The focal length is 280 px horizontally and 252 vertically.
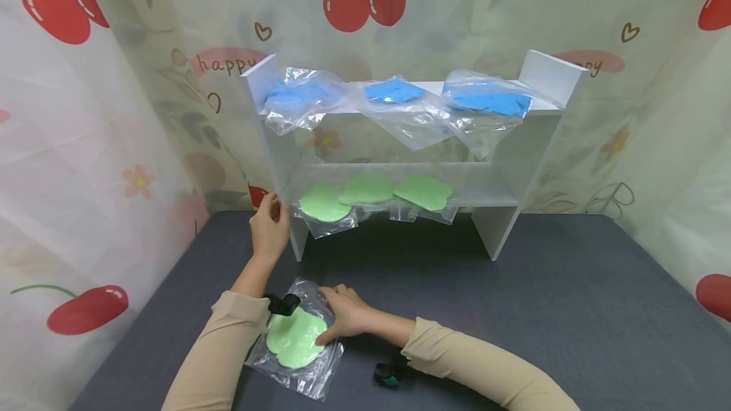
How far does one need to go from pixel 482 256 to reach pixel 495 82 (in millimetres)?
387

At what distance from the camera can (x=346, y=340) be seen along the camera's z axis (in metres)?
0.457

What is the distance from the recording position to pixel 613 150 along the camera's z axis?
62.1cm

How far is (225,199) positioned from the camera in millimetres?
777

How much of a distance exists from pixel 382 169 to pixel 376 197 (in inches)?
3.94

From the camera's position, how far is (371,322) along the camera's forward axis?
1.289 feet

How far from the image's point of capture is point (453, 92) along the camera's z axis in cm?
37.3

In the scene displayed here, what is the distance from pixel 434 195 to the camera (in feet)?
1.583

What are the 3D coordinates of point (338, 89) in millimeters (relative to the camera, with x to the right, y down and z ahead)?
(-36, -178, 392)

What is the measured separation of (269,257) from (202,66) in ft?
1.316

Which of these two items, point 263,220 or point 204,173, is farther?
point 204,173

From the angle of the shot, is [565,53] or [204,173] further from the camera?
[204,173]

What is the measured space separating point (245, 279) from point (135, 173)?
30.4cm

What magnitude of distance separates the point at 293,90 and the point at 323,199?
192mm

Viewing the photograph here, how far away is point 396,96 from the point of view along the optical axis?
0.394 meters

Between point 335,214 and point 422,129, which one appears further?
point 335,214

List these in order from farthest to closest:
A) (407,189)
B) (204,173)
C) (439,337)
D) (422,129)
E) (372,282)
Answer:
(204,173) → (372,282) → (407,189) → (439,337) → (422,129)

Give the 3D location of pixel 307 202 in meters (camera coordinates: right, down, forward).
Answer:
(-0.097, -0.005, 0.480)

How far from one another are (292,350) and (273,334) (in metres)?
0.046

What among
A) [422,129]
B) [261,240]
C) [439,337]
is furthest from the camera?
[261,240]

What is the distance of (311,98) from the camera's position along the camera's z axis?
0.353 metres

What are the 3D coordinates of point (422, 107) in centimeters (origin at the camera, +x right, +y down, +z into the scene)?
(7.6, -14.3, 37.2)

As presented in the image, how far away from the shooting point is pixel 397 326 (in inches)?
15.23
